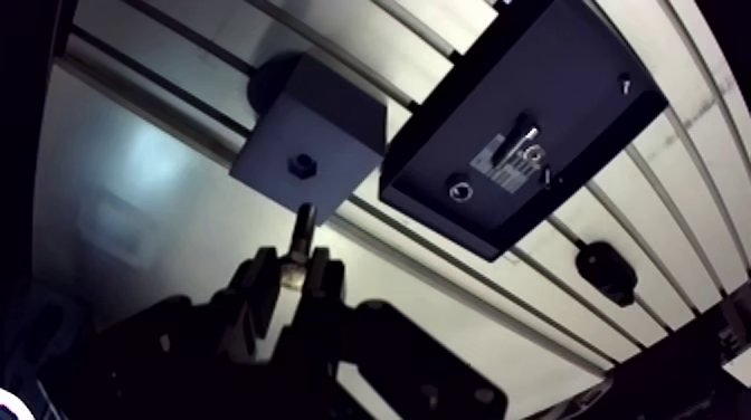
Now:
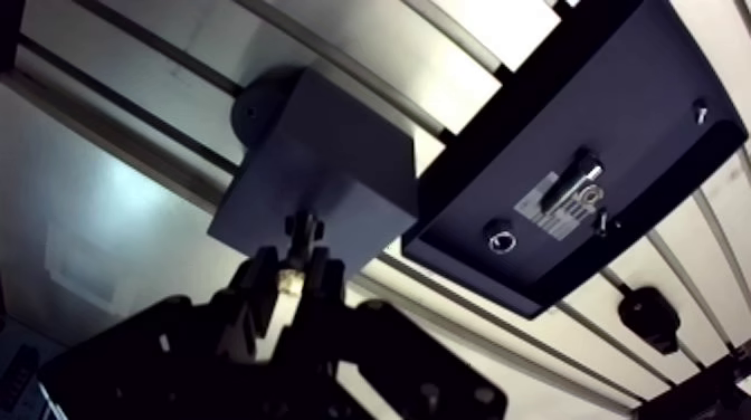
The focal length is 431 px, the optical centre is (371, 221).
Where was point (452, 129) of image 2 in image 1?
[417, 100]
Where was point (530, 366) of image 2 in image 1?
[500, 316]
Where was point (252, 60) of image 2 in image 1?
[263, 48]
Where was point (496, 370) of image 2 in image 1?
[469, 316]
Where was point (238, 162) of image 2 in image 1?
[250, 128]
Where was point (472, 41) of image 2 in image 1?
[430, 33]
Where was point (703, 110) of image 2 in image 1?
[626, 82]
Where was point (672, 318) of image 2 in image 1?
[628, 275]
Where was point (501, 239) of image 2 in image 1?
[460, 189]
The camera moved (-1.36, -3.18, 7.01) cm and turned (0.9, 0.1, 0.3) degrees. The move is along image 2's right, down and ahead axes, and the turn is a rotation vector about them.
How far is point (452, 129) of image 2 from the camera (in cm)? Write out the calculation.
In image 1: (417, 100)
Lens distortion: small
Corrected for the turn = (417, 100) rotated by (-0.9, -0.1, -0.3) degrees = (415, 107)
Parallax in x = 415 - 452 = -37 px
Pixels from centre = 415 - 371 = 44 px
Depth = (focal length * move right - pixels from centre * move ahead) / parallax = (431 * (-1.36) - 44 * 7.01) / (-37) = (-586.16 - 308.44) / (-37) = -894.6 / (-37) = 24.2 cm
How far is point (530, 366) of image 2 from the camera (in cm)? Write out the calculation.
In image 1: (500, 316)
Lens distortion: too large to triangulate
Depth: about 39.5 cm
